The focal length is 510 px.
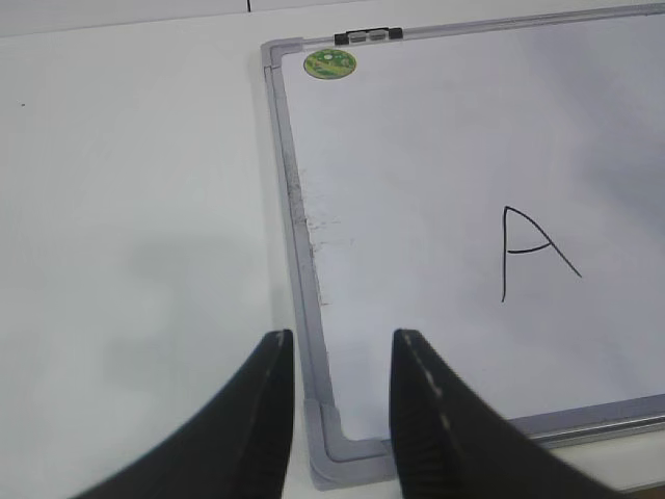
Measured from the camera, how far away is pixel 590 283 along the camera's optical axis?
360mm

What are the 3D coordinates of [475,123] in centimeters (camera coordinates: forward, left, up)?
(46.9, -13.1, 10.0)

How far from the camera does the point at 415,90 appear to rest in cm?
50.1

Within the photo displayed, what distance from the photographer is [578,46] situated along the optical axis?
54.3 cm

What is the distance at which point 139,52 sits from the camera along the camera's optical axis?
1.848 ft

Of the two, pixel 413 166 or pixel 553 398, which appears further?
pixel 413 166

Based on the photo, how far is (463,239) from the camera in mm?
385

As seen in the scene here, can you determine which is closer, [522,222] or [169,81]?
[522,222]

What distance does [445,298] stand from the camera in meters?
0.353

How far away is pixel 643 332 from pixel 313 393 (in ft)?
0.714

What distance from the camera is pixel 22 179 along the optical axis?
443mm

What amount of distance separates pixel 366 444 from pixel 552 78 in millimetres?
399

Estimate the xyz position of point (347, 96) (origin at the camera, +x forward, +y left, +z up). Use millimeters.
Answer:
(497, -15, 132)

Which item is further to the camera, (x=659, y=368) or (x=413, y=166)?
(x=413, y=166)

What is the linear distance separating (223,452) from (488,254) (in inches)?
13.09

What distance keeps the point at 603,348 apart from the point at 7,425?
37.1 cm

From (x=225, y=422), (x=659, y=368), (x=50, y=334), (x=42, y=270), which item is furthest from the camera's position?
(x=42, y=270)

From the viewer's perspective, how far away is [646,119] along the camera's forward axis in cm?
46.8

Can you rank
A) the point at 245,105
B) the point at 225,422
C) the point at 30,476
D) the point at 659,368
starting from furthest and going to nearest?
the point at 245,105 → the point at 659,368 → the point at 30,476 → the point at 225,422

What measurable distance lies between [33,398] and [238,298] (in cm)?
13.8

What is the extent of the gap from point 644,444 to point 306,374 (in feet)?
0.661

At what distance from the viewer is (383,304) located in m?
0.352

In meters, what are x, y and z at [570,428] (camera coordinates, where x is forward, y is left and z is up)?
(0.298, -0.138, -0.113)
